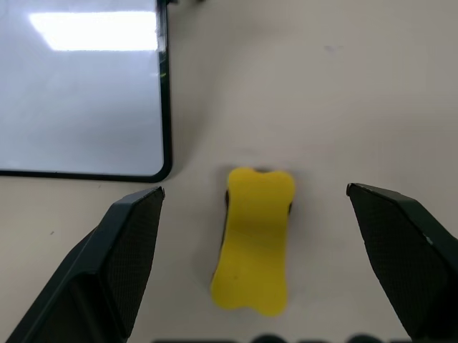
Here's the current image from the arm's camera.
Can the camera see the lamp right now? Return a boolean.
false
